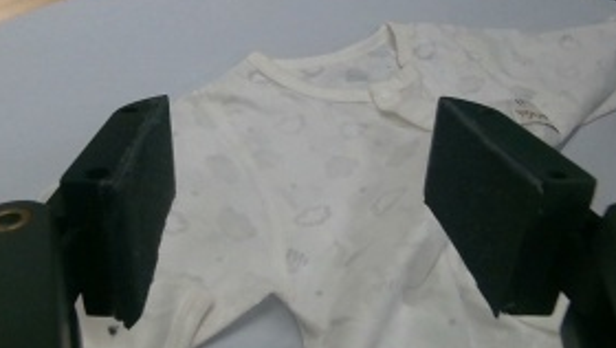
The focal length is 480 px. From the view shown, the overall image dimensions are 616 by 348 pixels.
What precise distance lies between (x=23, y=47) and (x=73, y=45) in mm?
29

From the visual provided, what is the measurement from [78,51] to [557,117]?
32.0 cm

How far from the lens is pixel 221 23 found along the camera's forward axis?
0.329 metres

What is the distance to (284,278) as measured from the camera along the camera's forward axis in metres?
0.227

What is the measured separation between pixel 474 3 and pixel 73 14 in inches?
12.28

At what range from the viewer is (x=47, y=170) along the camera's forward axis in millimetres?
232

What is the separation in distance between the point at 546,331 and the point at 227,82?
0.720ft

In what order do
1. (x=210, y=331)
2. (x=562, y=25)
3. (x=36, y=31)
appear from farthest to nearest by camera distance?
1. (x=562, y=25)
2. (x=36, y=31)
3. (x=210, y=331)

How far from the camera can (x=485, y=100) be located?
1.098ft

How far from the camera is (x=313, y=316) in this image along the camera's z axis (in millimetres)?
218

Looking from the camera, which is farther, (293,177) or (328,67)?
(328,67)

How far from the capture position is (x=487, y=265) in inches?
3.74

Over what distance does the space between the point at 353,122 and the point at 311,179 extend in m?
0.054

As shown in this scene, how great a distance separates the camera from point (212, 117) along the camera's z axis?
276 millimetres

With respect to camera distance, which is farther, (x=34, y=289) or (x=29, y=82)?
(x=29, y=82)

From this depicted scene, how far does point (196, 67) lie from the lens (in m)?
0.299

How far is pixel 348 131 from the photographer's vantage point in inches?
11.51

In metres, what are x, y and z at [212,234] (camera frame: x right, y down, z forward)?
(-0.047, 0.030, 0.231)

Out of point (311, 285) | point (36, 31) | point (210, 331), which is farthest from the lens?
point (36, 31)

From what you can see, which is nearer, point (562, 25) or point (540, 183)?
point (540, 183)

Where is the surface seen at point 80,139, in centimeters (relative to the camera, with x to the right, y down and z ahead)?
(-12.2, -1.8, 24.7)

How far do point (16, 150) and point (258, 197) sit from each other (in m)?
0.128

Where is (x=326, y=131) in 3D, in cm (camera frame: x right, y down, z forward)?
(1.1, -2.6, 28.9)
